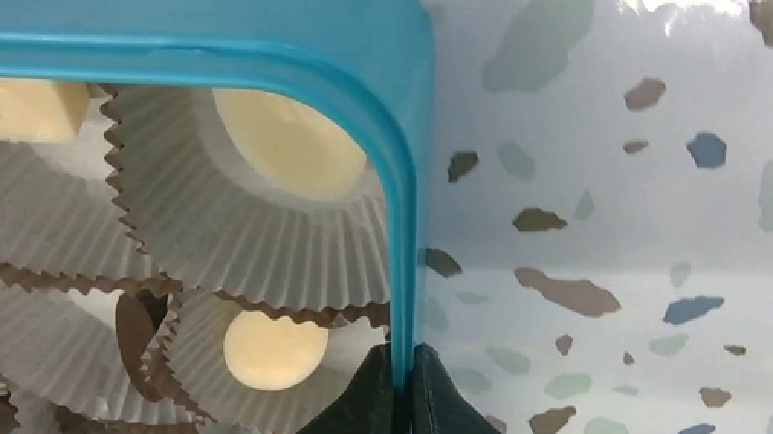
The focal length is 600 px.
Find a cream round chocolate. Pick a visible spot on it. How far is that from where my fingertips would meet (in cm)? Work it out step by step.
Where the fingertips would meet: pixel (403, 361), depth ≈ 14.9 cm
Cream round chocolate: pixel (286, 141), depth ≈ 14.1 cm
Ahead = object depth − fingertip depth = 14.1 − 14.9 = -0.8 cm
Right of the fingertips ≈ -2.7 cm
Down from the fingertips ≈ -5.3 cm
Total distance = √(ahead² + right² + down²) = √((-0.8)² + (-2.7)² + (-5.3)²) = 6.0 cm
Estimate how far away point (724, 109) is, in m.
0.13
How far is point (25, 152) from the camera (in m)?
0.15
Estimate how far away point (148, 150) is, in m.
0.14
